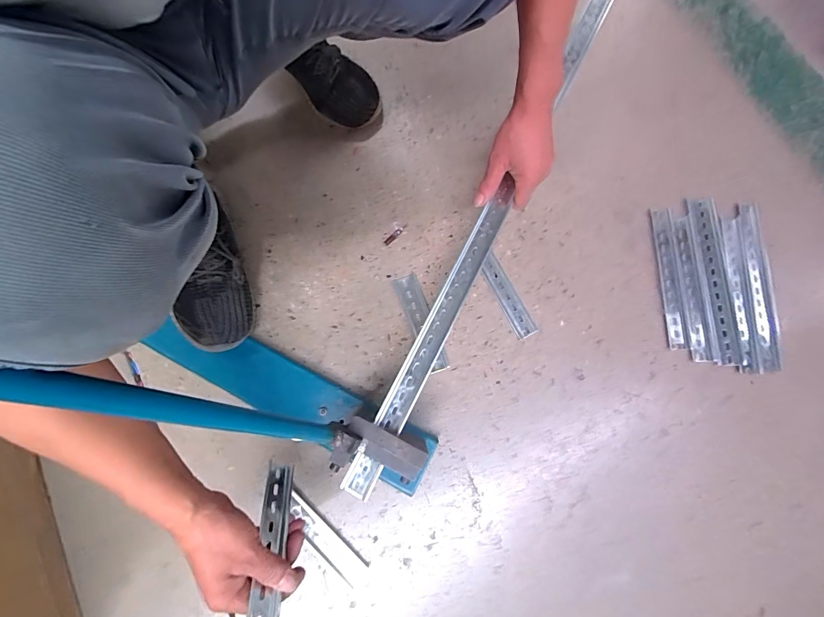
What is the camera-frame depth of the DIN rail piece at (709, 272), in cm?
56.9
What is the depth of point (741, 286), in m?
0.56
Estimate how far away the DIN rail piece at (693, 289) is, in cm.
57.8
